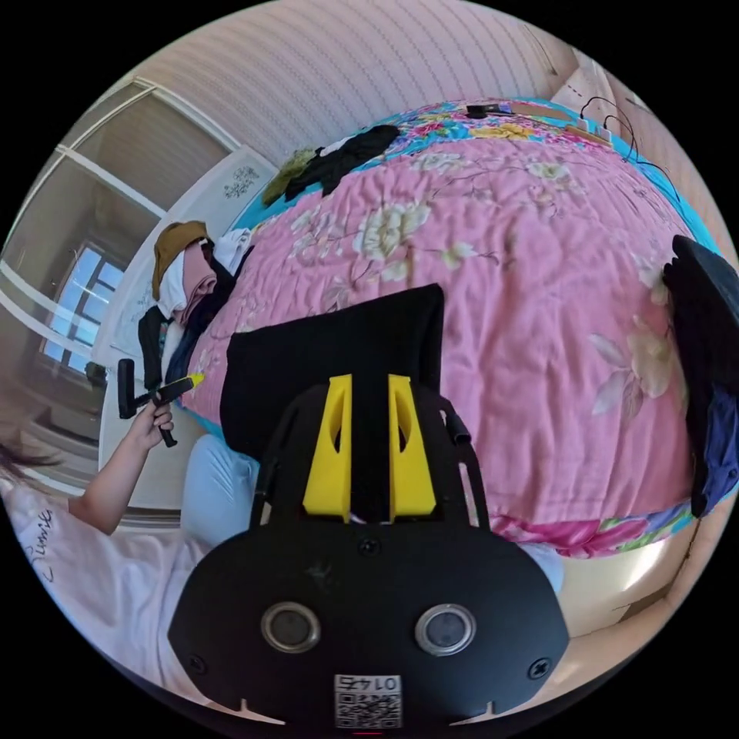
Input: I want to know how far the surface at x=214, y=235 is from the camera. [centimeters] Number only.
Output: 87.7
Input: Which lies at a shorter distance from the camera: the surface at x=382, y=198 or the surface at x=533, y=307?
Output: surface at x=533, y=307
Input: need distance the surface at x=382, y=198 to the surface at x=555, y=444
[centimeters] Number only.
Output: 46.6
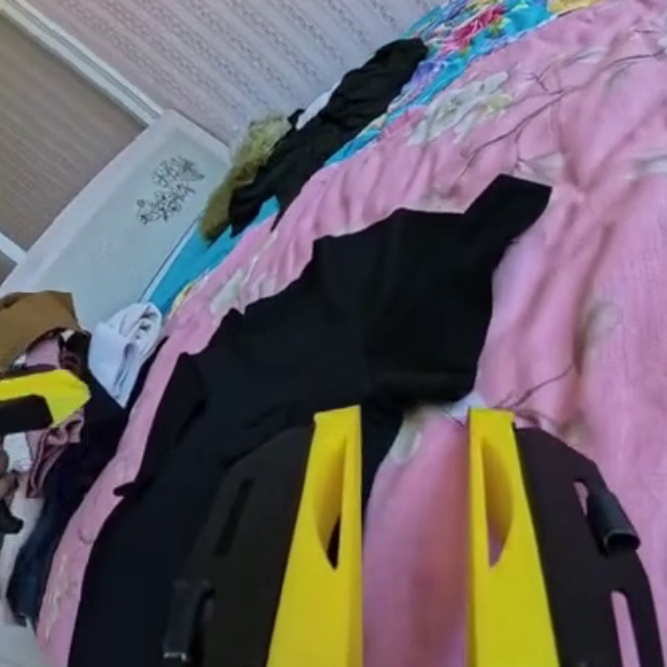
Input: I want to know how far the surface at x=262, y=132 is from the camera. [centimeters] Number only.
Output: 113.4
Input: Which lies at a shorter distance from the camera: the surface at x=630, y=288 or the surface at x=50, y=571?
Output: surface at x=630, y=288
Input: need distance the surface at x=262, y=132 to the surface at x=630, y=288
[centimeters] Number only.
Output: 116.5
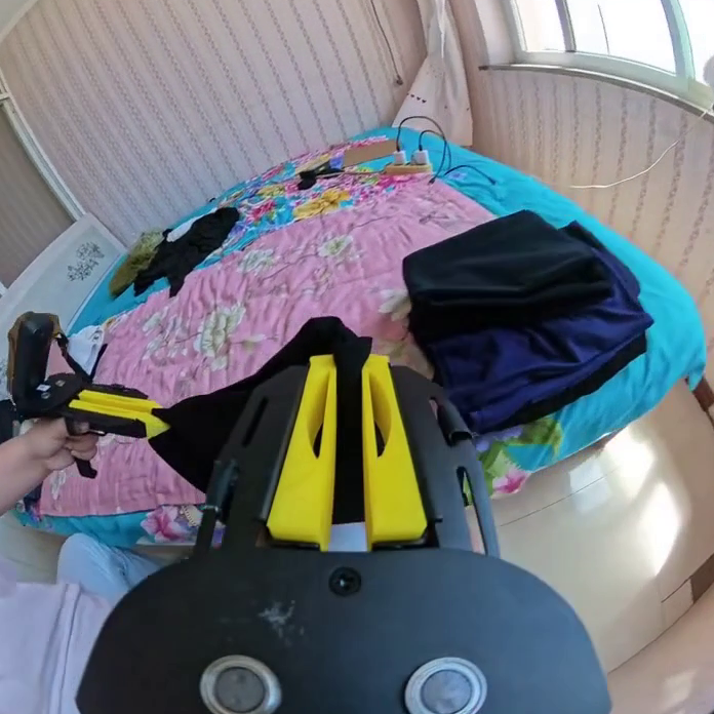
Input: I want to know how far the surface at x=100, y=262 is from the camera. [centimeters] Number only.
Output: 124.2
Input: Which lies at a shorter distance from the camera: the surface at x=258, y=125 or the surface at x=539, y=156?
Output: surface at x=539, y=156
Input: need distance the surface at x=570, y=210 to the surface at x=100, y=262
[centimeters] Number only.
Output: 214.8
